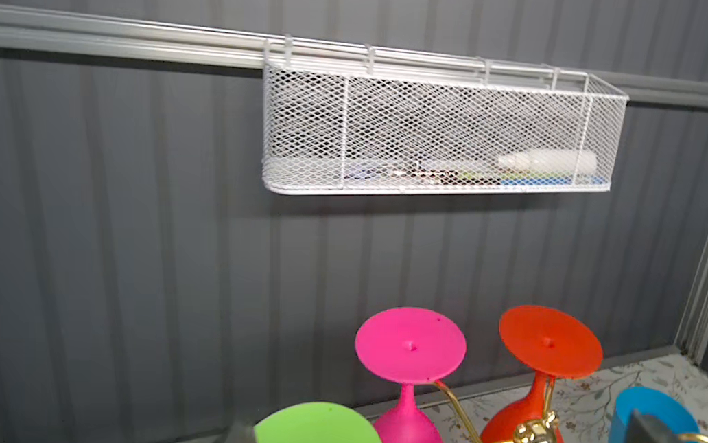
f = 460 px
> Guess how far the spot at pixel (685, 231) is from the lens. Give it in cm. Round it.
~73 centimeters
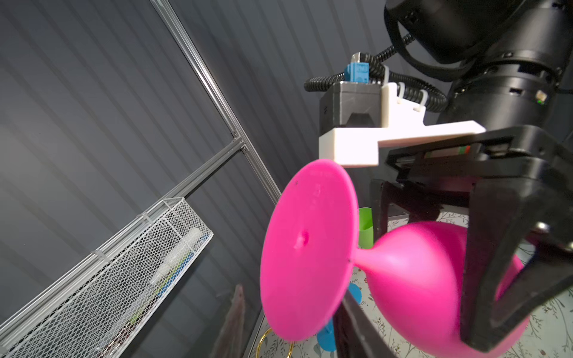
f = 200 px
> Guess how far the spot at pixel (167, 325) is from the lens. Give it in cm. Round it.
~46 centimeters
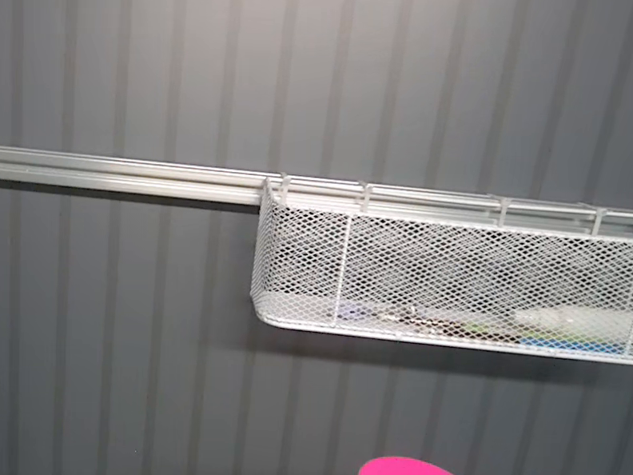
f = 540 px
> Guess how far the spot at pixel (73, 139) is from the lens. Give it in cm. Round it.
~54 centimeters
